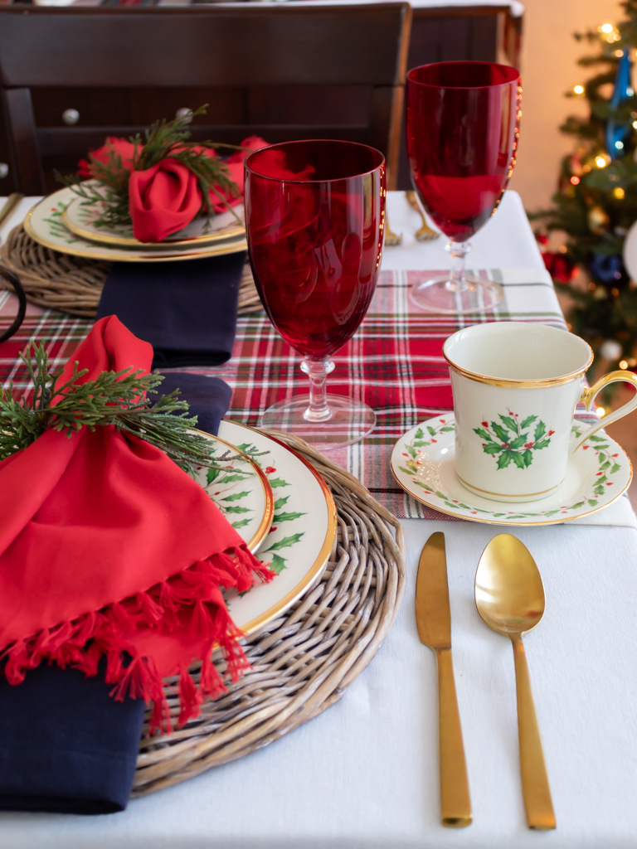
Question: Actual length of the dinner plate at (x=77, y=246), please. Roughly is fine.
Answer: 8 inches

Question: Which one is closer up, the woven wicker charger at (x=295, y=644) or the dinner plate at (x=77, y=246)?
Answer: the woven wicker charger

